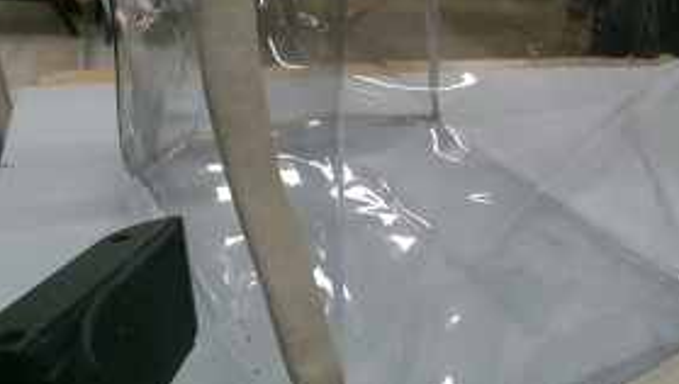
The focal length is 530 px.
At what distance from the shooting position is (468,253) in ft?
0.81

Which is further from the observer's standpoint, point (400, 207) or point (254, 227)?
point (400, 207)

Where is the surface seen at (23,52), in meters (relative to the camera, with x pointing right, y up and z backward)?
(-1.209, 0.534, -2.209)

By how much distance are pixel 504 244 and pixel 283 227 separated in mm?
185

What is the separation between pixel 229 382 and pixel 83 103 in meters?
0.26

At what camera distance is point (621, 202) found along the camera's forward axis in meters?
0.30

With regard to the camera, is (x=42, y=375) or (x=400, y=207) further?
(x=400, y=207)

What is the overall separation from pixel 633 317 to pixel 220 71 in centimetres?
20.5

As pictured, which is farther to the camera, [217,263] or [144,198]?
[144,198]

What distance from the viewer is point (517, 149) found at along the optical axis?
0.35m

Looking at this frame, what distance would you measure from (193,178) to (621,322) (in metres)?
0.22

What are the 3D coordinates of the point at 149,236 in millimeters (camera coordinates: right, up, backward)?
(-28, -7, -83)

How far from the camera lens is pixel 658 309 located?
219 millimetres

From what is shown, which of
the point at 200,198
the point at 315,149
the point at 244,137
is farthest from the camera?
the point at 315,149

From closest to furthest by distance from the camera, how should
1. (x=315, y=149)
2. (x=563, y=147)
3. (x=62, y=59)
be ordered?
(x=315, y=149)
(x=563, y=147)
(x=62, y=59)

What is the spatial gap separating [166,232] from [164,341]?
0.02 m

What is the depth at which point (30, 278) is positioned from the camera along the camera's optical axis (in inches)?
8.56

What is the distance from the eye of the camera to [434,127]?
0.38 metres

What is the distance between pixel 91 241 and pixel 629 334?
0.23 m

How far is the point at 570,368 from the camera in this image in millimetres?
189

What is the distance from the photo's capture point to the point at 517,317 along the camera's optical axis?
0.21 metres

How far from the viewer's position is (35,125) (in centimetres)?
33.8

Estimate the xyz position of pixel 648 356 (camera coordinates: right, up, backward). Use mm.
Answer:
(124, -66, -196)
